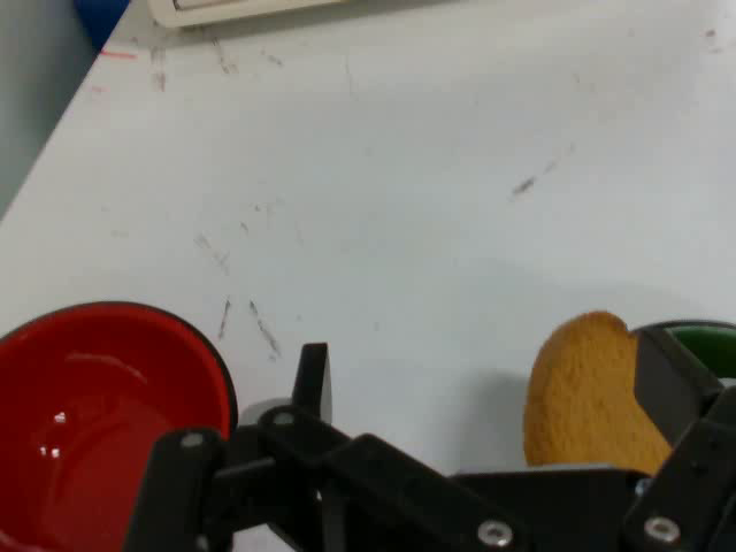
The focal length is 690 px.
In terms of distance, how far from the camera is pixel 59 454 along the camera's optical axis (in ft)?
1.095

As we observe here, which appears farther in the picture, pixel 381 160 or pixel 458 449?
pixel 381 160

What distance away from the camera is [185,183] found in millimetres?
461

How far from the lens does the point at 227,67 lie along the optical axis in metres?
0.533

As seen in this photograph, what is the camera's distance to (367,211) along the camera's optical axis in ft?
1.424

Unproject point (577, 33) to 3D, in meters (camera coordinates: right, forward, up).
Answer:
(0.157, 0.526, 0.181)

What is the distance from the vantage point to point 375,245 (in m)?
0.417

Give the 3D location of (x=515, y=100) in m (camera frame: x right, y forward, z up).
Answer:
(0.102, 0.485, 0.121)

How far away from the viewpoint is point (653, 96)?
478mm

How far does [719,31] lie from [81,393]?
0.492 metres

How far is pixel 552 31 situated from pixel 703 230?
207 millimetres

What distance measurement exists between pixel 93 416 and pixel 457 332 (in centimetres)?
19.0

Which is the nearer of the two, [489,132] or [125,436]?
[125,436]

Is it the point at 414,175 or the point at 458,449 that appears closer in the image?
the point at 458,449

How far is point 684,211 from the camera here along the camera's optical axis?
16.41 inches

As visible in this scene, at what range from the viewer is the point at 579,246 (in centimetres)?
40.7

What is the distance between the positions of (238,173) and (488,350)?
206mm

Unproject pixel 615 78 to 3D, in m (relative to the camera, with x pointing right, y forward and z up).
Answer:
(0.173, 0.491, 0.138)

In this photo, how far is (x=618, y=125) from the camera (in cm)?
46.3

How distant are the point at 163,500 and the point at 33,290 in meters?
0.350

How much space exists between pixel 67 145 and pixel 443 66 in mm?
278
